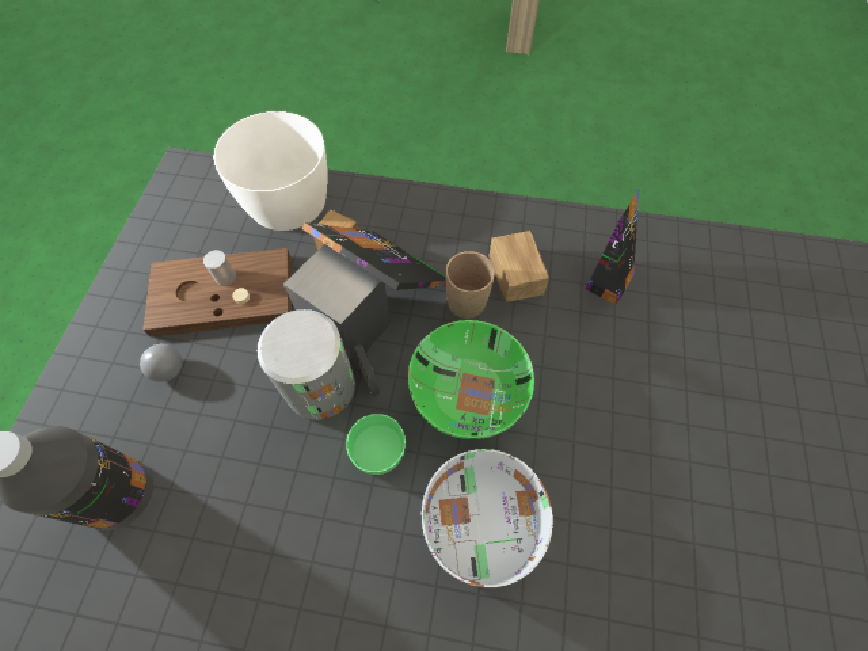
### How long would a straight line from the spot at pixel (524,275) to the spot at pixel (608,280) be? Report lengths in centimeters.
9.4

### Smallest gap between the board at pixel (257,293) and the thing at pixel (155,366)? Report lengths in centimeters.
2.4

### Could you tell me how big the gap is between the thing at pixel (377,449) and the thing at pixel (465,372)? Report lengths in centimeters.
2.3

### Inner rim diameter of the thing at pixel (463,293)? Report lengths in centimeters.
4.8

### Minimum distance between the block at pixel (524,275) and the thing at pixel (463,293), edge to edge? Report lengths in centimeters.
1.9

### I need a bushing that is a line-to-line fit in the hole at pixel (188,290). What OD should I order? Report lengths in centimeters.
2.8

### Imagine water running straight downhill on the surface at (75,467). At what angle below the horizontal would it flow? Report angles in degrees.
57

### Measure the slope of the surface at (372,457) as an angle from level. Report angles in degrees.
0

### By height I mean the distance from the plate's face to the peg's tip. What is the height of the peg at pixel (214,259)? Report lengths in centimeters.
3.7

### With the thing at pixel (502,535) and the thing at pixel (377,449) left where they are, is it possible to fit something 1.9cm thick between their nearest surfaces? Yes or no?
yes

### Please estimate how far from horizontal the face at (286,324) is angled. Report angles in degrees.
1

